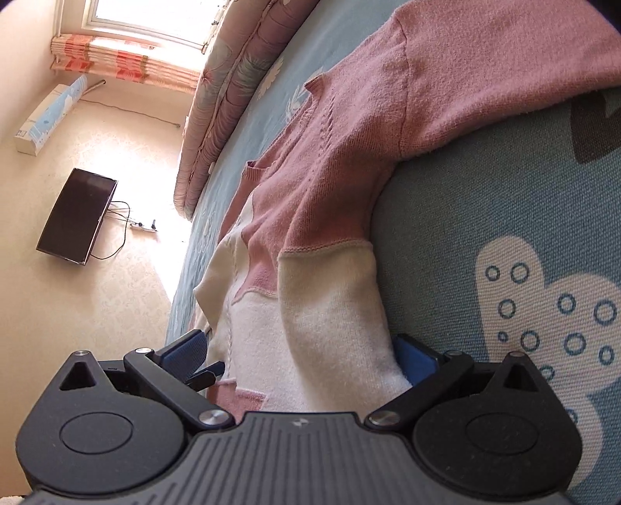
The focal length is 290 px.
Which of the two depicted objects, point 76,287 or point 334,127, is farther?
point 76,287

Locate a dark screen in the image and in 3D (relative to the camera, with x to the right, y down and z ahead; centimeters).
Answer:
(76, 216), at (-162.5, -37.0, 161.2)

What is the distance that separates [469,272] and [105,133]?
9.681 ft

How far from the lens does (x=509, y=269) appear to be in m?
0.10

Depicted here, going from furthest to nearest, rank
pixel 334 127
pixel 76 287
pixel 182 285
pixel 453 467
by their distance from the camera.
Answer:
pixel 76 287 > pixel 182 285 > pixel 334 127 > pixel 453 467

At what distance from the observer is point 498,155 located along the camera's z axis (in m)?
0.10

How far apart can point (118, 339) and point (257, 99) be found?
174.7cm

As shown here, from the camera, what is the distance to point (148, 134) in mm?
2259

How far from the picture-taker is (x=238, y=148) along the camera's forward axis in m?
0.72

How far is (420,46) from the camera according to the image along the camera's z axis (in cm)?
14.0

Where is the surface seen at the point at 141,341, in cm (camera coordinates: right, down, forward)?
(-109.3, 50.9, 173.3)

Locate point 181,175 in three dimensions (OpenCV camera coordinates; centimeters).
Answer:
(-61.6, -47.4, 135.5)

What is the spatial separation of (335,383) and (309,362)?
1.9 cm

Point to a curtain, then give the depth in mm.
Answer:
[124,62], 1827 mm

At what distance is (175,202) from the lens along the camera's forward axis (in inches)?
62.64

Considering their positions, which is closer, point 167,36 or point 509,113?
point 509,113

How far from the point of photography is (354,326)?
0.450 ft

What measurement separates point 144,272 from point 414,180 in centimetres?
211.9

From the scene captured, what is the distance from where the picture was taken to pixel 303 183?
257mm
